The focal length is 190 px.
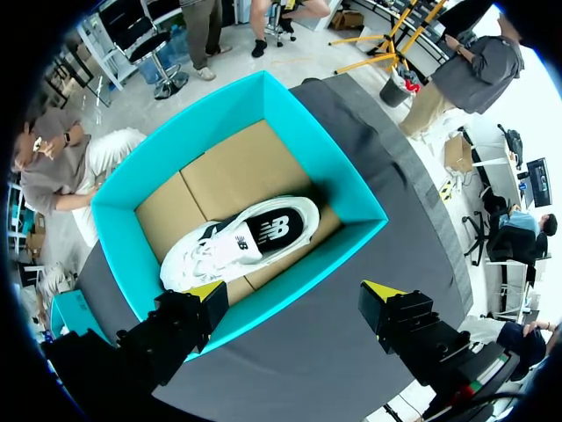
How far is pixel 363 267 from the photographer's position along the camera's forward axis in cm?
35.8

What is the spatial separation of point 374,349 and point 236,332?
1.218 ft

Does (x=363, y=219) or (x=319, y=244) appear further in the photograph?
(x=319, y=244)

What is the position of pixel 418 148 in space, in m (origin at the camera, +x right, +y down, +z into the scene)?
(1.145, -0.633, 1.350)

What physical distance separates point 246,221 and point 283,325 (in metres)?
0.223

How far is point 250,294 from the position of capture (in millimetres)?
314

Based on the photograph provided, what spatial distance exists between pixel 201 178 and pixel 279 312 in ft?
0.995

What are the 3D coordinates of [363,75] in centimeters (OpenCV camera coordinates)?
(69.1, -141.6, 135.6)

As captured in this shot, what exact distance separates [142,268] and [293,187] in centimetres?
32.5

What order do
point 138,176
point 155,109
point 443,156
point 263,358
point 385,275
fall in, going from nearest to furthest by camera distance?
point 138,176, point 263,358, point 385,275, point 155,109, point 443,156

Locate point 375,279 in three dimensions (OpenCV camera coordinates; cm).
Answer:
(17.6, 13.7, 36.0)

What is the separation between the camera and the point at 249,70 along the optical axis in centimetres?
120.6

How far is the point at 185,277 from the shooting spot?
0.766ft

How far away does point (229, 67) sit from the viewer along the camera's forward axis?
3.891 feet

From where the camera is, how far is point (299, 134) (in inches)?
10.99

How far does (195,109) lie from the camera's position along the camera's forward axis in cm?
20.9

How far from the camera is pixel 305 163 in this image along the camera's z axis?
1.095 ft

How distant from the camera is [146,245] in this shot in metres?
0.279

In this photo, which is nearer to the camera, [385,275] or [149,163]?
[149,163]

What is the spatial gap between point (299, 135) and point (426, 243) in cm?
40.8

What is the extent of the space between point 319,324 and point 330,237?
0.606 feet

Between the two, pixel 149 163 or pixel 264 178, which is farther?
pixel 264 178

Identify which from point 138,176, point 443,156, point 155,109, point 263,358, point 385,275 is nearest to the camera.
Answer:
point 138,176
